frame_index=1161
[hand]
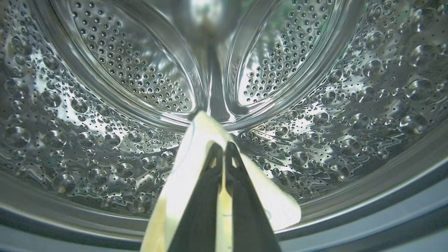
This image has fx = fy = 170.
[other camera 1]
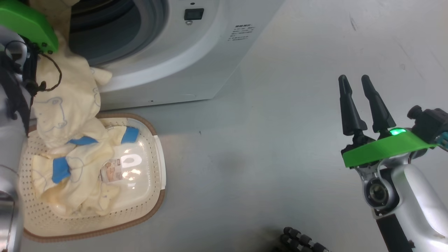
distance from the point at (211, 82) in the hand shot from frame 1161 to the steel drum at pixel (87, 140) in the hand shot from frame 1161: 23.9 cm.
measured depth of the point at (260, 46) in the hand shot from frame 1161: 33.7 cm.
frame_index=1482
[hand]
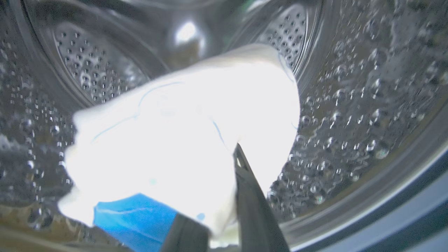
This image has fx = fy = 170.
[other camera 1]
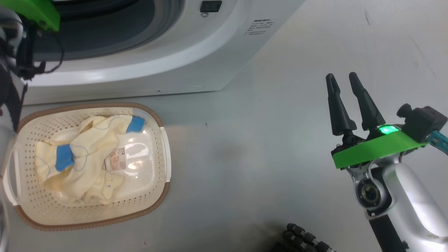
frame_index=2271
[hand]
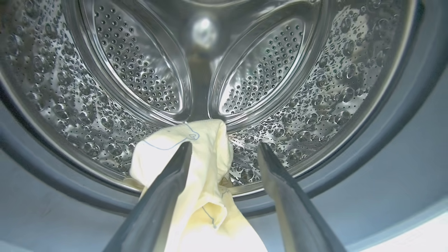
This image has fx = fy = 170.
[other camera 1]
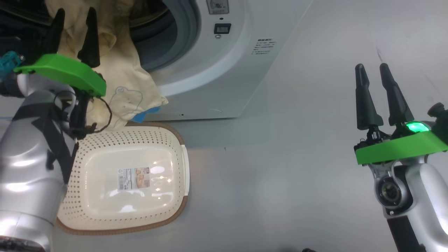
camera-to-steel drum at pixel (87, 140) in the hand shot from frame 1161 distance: 26.0 cm.
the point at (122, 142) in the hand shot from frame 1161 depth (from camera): 30.4 cm.
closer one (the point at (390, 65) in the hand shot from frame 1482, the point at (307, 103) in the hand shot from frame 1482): The point at (390, 65) in the hand shot from frame 1482.
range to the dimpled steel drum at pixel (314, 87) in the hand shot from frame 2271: 37.8 cm.
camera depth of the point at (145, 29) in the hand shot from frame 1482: 26.9 cm.
